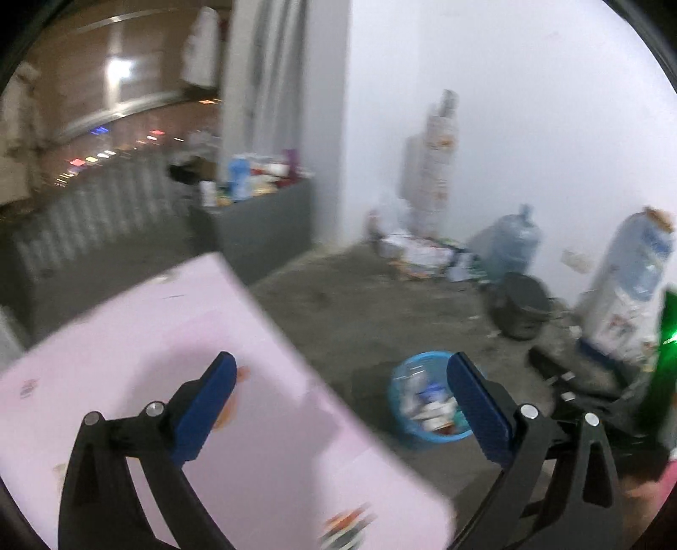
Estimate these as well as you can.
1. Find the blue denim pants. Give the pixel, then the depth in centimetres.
I can't see the blue denim pants here.
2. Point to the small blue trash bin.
(427, 436)
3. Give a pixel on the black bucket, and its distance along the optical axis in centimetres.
(525, 309), 86.7 cm
